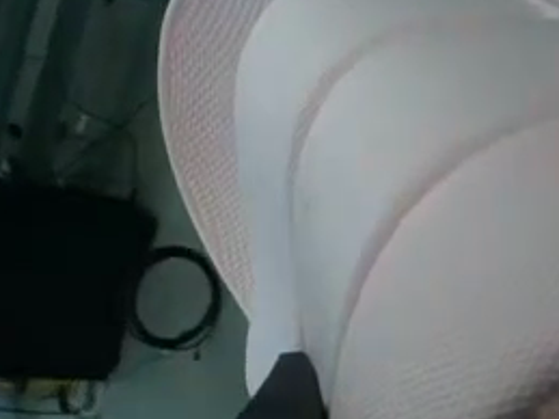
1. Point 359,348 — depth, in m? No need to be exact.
0.08 m
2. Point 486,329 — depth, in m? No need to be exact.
0.06 m
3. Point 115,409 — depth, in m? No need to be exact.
2.26 m
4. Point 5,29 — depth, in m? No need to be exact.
2.27 m
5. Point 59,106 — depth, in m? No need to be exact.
2.76 m
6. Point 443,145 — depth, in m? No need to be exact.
0.08 m
